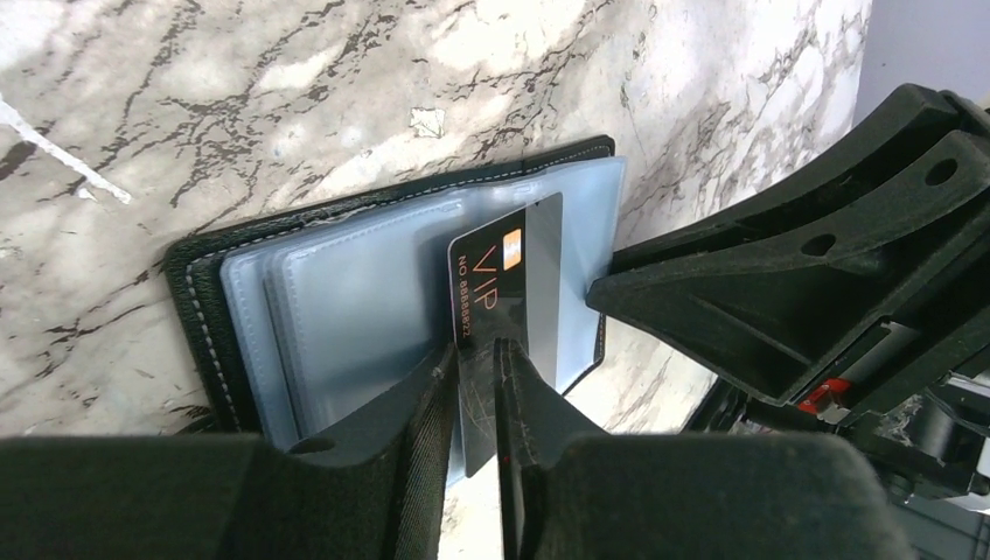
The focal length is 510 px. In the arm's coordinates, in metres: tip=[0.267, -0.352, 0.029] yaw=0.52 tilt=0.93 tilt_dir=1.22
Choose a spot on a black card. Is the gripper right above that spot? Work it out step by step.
Black card: at (503, 257)
Where the gripper would land: (474, 348)
Error right in the picture ≈ 0.012 m
Error up in the picture ≈ 0.025 m
Picture right, in the arm's axes = (cos(yaw), sin(yaw)) = (cos(0.52), sin(0.52)) = (0.868, 0.497)
Picture up, in the arm's axes = (-sin(yaw), cos(yaw)) = (-0.497, 0.868)
Move = error right * picture right + error up * picture up = 0.012 * (0.868, 0.497) + 0.025 * (-0.497, 0.868) = (-0.002, 0.028) m
Goal = tip + move = (0.267, -0.352) + (-0.002, 0.028) = (0.265, -0.324) m
Distance to move = sqrt((-0.002)^2 + 0.028^2) = 0.028 m
Lined up (within 0.02 m)? 0.028 >= 0.02, so no
